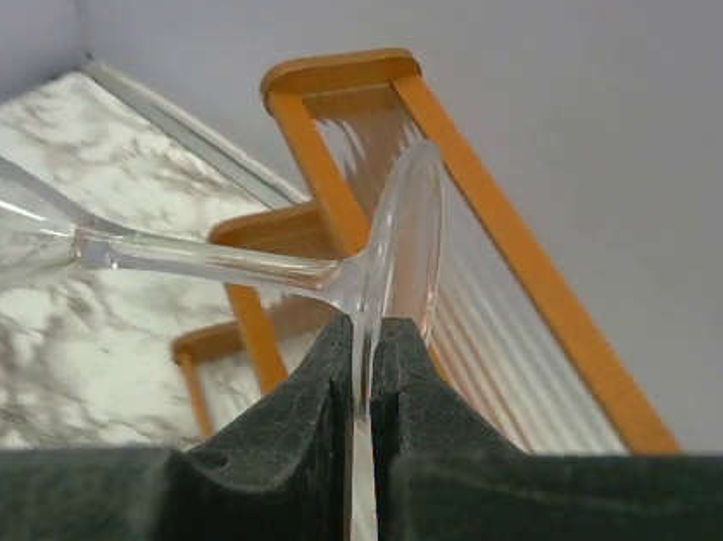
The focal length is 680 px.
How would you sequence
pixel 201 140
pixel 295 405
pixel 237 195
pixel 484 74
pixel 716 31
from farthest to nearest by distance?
pixel 201 140 > pixel 237 195 > pixel 484 74 > pixel 716 31 > pixel 295 405

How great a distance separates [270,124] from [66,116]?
0.260 meters

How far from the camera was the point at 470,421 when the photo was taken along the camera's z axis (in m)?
0.088

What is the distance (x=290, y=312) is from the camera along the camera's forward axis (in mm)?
519

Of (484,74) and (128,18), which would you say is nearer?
(484,74)

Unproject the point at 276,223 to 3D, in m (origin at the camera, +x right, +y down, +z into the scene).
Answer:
(-0.064, -0.037, 0.524)

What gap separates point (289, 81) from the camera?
0.420 metres

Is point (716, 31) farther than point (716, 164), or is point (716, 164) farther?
point (716, 164)

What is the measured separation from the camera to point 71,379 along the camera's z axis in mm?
610

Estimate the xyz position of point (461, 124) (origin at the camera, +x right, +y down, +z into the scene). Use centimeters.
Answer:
(8.5, -12.4, 57.1)

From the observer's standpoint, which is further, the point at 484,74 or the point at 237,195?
the point at 237,195

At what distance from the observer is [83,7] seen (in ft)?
2.821

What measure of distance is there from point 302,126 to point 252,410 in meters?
0.333

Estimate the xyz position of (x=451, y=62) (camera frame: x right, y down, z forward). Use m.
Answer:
(0.073, -0.168, 0.541)

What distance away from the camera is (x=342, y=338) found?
0.417 ft

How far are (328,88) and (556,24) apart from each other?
16.9 cm

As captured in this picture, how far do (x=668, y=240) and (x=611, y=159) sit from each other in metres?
0.077

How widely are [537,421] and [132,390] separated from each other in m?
0.406

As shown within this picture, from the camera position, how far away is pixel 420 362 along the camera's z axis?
0.113 m

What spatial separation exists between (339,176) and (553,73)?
204 mm

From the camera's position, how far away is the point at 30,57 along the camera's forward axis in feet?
2.826

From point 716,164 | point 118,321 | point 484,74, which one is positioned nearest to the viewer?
point 716,164

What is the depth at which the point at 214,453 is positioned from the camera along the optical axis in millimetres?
78
